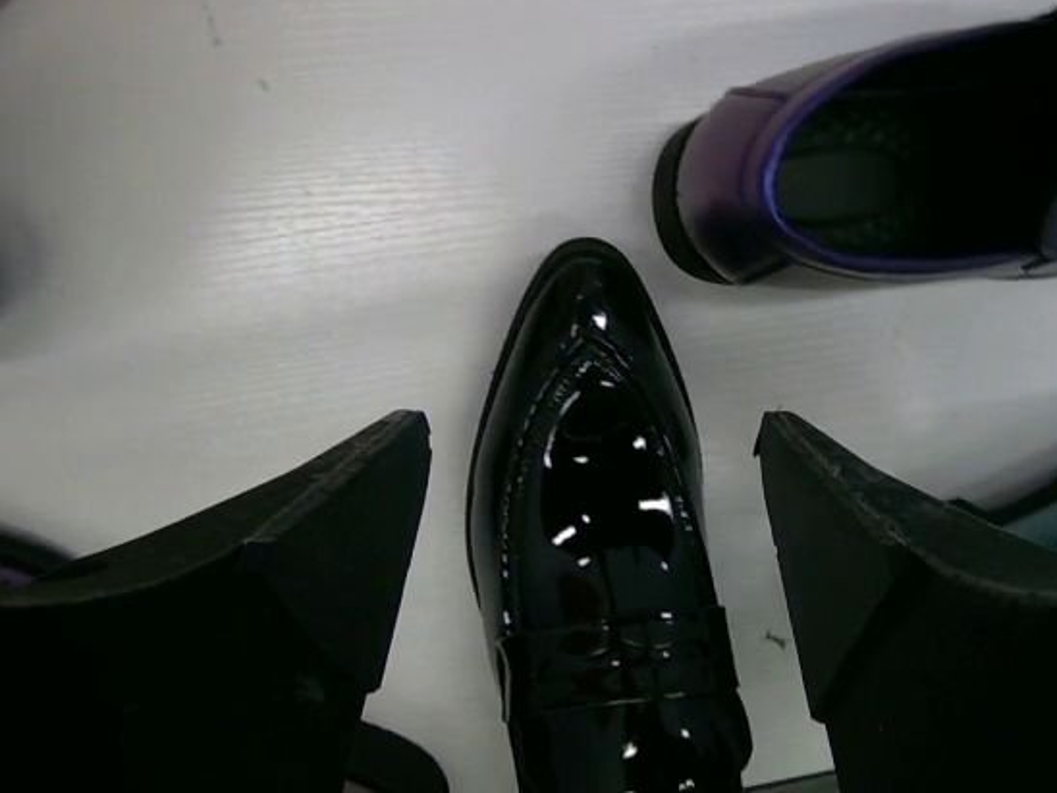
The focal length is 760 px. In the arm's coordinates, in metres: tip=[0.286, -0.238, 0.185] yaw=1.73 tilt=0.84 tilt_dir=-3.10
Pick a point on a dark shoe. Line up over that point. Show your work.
Dark shoe: at (606, 629)
Spot straight below the gripper: (562, 367)
Offset right in the picture ≈ 0.013 m
Offset up in the picture ≈ -0.094 m
Picture right, in the arm's axes = (cos(yaw), sin(yaw)) = (cos(1.73), sin(1.73)) = (-0.159, 0.987)
Picture up, in the arm's axes = (-sin(yaw), cos(yaw)) = (-0.987, -0.159)
Move = offset right × picture right + offset up × picture up = 0.013 × (-0.159, 0.987) + (-0.094) × (-0.987, -0.159) = (0.091, 0.028) m
Goal = tip + move = (0.286, -0.238) + (0.091, 0.028) = (0.377, -0.210) m
Distance to move = √(0.091² + 0.028²) = 0.095 m
Lined up before moving (within 0.02 m)? 0.095 ≥ 0.02, so no
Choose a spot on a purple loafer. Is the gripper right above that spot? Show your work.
Purple loafer: at (1052, 141)
Spot straight below the gripper: (562, 367)
Offset right in the picture ≈ 0.160 m
Offset up in the picture ≈ 0.075 m
Picture right, in the arm's axes = (cos(yaw), sin(yaw)) = (cos(1.73), sin(1.73)) = (-0.159, 0.987)
Picture up, in the arm's axes = (-sin(yaw), cos(yaw)) = (-0.987, -0.159)
Move = offset right × picture right + offset up × picture up = 0.160 × (-0.159, 0.987) + 0.075 × (-0.987, -0.159) = (-0.099, 0.146) m
Goal = tip + move = (0.286, -0.238) + (-0.099, 0.146) = (0.187, -0.092) m
Distance to move = √((-0.099)² + 0.146²) = 0.176 m
Lined up (within 0.02 m)? 0.176 ≥ 0.02, so no
